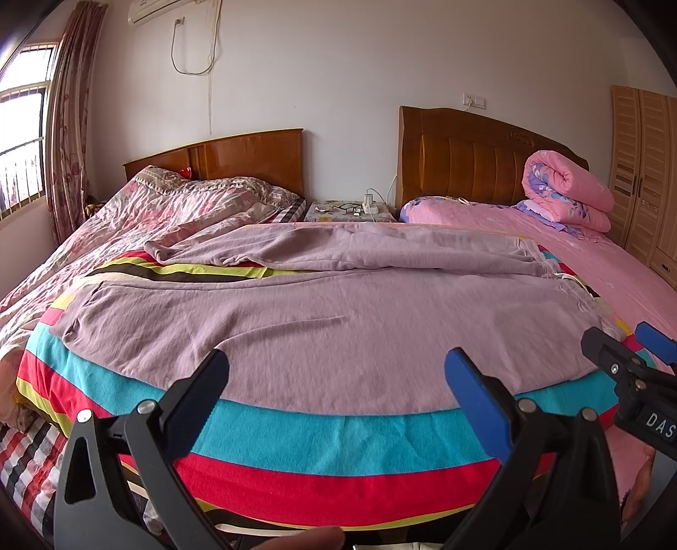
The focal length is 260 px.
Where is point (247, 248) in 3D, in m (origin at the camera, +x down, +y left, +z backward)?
(-0.055, 0.167, -0.462)

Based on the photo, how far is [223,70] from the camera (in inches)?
47.70

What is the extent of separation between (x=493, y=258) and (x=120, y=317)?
606mm

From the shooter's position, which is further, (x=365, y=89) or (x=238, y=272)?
(x=365, y=89)

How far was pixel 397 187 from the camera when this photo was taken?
1.585 metres

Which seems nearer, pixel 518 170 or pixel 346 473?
pixel 346 473

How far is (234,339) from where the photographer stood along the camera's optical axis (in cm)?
27.2

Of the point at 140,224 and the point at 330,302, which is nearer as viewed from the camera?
the point at 330,302

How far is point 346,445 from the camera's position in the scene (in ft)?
0.595

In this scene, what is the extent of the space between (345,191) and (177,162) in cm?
124.1

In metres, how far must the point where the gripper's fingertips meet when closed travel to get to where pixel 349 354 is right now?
0.138

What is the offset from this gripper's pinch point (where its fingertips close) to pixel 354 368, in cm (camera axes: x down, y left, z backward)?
(5.3, -1.7, -11.4)

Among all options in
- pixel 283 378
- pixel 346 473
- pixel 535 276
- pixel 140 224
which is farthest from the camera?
pixel 140 224

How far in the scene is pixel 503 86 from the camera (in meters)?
1.194

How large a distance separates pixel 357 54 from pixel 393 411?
181.6 centimetres

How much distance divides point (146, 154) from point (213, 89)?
0.749 m

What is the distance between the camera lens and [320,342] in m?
0.275

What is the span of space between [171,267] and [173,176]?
1.438 m

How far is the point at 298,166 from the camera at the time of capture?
61.06 inches

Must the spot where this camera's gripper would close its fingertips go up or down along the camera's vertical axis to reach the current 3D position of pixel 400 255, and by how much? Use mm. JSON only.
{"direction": "up", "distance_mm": 71}

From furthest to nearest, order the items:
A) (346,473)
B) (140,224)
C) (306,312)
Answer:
1. (140,224)
2. (306,312)
3. (346,473)

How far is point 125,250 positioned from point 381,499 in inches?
50.16

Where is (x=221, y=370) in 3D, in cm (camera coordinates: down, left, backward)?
(4.0, 5.1, -10.1)

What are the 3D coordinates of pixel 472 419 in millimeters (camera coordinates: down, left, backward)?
(53, -51, -78)

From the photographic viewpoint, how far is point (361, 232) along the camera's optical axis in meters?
0.533

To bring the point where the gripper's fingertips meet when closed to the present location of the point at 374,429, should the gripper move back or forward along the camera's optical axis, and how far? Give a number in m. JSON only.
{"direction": "forward", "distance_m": 0.062}

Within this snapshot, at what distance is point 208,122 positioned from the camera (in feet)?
4.595
